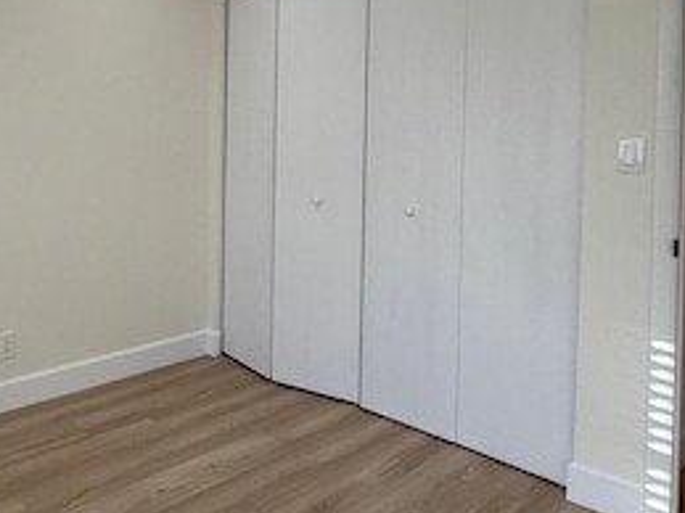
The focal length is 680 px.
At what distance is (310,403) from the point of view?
11.8 ft

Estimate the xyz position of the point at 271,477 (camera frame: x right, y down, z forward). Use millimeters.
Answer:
(-317, 828, 2836)

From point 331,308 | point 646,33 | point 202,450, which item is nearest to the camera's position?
point 646,33

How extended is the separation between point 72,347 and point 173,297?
68 centimetres

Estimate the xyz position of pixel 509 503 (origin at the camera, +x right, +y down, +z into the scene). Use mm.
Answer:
(547, 856, 2881)

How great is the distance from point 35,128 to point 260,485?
1831 mm

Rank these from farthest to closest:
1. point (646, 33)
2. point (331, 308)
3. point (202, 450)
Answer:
point (331, 308)
point (202, 450)
point (646, 33)

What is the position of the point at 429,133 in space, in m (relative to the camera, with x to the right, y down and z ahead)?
(0.36, -0.57, 3.14)

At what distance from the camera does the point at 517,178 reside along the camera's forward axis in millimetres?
2957

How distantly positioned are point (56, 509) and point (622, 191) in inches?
90.2

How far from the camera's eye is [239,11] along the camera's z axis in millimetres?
3698

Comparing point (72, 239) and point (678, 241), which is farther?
point (72, 239)

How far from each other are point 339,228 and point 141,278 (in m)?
1.11

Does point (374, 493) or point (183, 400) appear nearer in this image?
point (374, 493)

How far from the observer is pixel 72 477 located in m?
2.64

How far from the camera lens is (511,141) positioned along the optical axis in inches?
116

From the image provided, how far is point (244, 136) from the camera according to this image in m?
3.81

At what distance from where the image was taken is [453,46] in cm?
301

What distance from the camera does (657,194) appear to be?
8.54 feet

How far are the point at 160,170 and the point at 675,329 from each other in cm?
239

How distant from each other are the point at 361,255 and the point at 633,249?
1.20 m

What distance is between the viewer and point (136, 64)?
3.38m

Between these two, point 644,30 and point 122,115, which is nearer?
point 644,30
